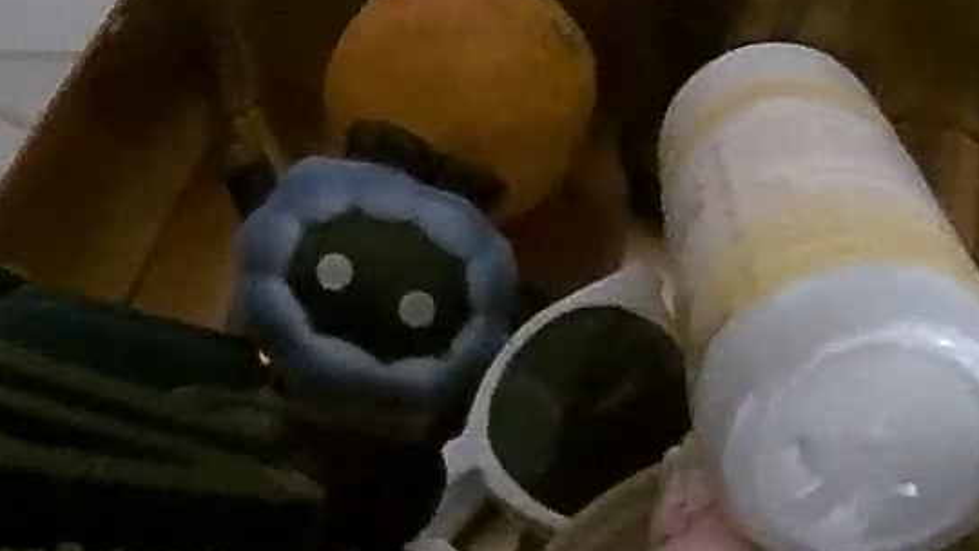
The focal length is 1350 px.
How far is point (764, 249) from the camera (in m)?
0.183
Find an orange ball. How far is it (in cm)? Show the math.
Pixel: (455, 53)
Opposite edges: (349, 24), (587, 136)
Size in pixels = sqrt((587 - 349)^2 + (136 - 24)^2) = 263 px
Real size ≈ 5.2 cm
Distance = focal length * real size / size in pixels = 1350 * 5.2 / 263 = 26.7 cm
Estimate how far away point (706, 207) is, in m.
0.206
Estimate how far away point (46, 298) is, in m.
0.182
